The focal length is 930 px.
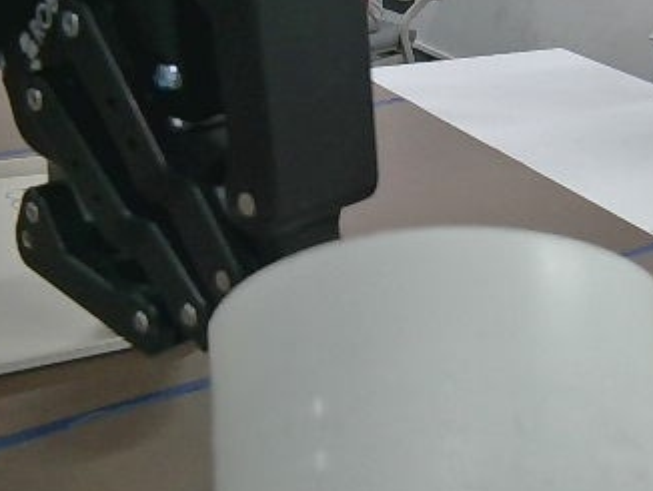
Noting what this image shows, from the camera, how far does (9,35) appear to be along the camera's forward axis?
0.763ft

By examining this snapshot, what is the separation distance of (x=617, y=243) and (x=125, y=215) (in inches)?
26.64

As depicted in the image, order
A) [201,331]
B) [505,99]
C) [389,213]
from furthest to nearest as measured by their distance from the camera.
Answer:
[505,99]
[389,213]
[201,331]

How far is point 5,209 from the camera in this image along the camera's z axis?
782 millimetres

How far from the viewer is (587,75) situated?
163.1cm

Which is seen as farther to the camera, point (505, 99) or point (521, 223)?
point (505, 99)

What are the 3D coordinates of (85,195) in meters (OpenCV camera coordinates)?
(-0.059, -0.012, 0.227)

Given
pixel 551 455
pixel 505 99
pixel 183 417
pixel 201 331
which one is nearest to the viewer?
pixel 551 455

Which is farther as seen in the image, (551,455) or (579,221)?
(579,221)

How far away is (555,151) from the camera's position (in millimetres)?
1291

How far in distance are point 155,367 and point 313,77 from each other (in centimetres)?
45.8

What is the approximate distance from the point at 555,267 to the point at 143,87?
0.106m

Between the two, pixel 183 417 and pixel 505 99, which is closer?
pixel 183 417

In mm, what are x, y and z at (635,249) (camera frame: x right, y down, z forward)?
(274, 4, 813)

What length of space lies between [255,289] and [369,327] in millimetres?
23

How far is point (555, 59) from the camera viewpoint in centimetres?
170.6

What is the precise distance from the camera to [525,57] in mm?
1700

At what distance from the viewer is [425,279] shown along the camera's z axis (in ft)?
0.457

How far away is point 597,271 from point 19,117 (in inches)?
6.18

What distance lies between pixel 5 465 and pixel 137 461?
7.0 cm

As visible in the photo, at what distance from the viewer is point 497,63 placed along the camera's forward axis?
1.647 meters

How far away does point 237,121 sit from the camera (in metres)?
0.184

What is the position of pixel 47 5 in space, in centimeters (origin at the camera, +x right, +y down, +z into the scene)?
(-6.6, -5.7, 21.7)
